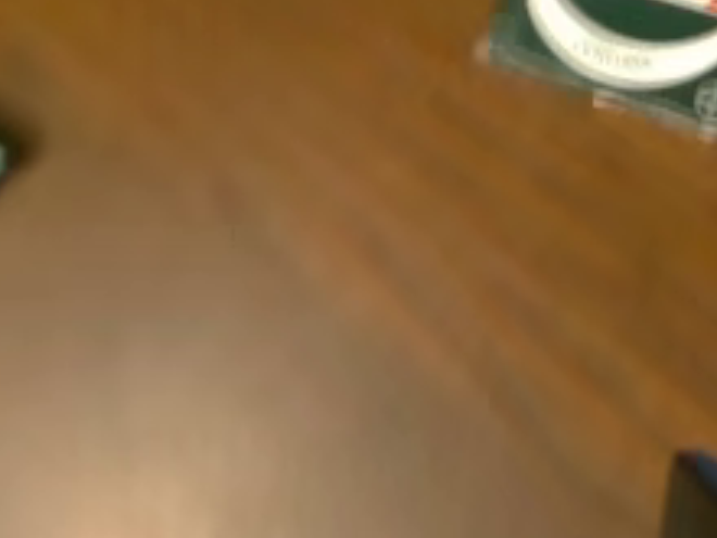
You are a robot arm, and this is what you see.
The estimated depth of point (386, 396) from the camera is 0.29 m.
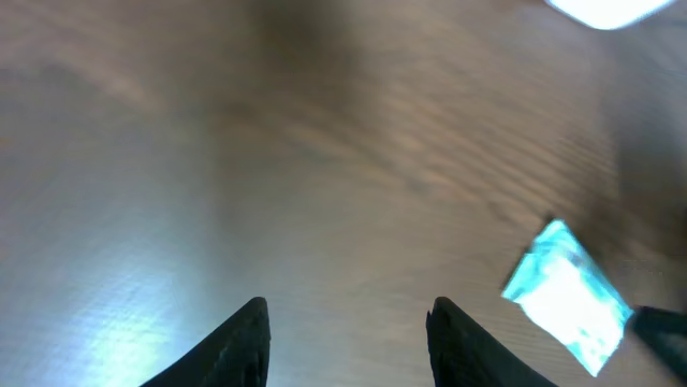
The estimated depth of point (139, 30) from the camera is 0.19 m.
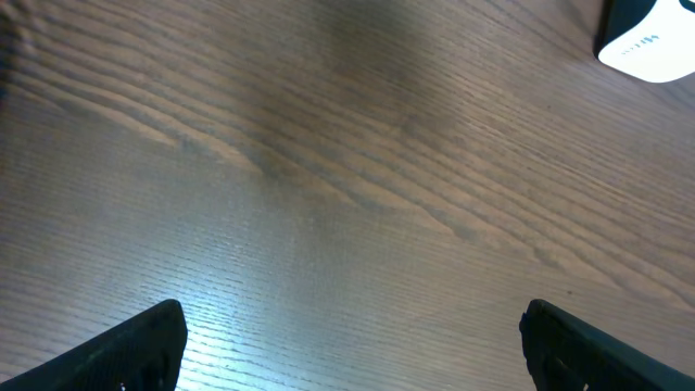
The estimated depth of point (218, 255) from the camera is 0.25 m.
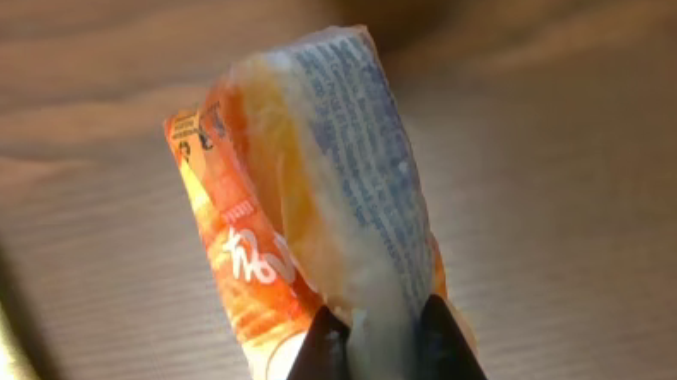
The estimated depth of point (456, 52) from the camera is 0.18 m.
